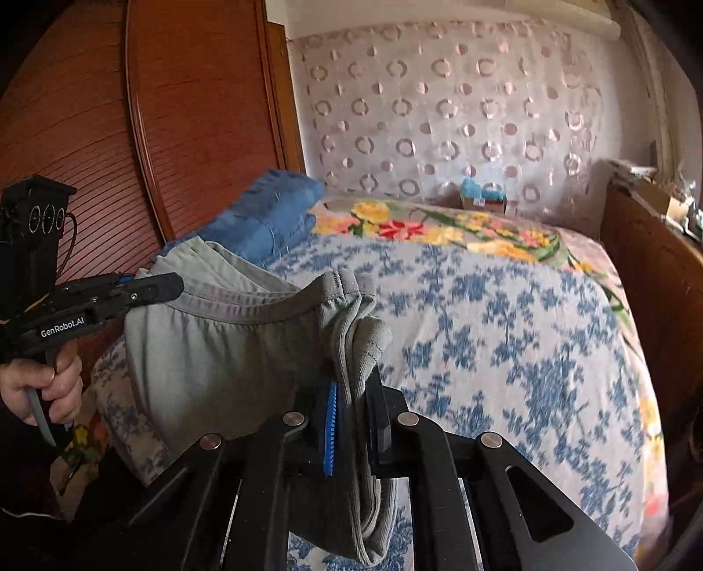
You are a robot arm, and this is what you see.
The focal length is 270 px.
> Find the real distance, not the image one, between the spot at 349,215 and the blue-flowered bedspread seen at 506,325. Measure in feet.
Approximately 3.6 feet
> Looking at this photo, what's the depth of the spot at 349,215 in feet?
Approximately 4.2 feet
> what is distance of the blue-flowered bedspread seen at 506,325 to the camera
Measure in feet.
Approximately 0.9 feet
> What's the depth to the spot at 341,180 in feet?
Approximately 7.0 feet
